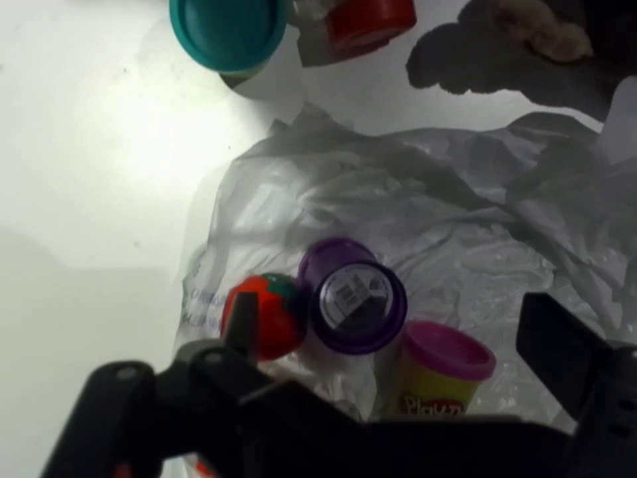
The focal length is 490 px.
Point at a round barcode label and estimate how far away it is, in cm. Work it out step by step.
Pixel: (357, 286)
Edges: (320, 298), (391, 298)
Size in the image = 391 − 320 = 71 px
Real size ≈ 3.5 cm
Distance from the camera = focal length × real size / size in the image = 490 × 3.5 / 71 = 24.2 cm
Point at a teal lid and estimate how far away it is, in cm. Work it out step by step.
Pixel: (227, 30)
Edges: (176, 36), (282, 36)
Size in the image = 282 − 176 = 106 px
Real size ≈ 4.6 cm
Distance from the camera = focal length × real size / size in the image = 490 × 4.6 / 106 = 21.3 cm
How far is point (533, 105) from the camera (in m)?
0.279
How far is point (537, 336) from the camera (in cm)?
14.7
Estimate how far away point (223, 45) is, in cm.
21.6
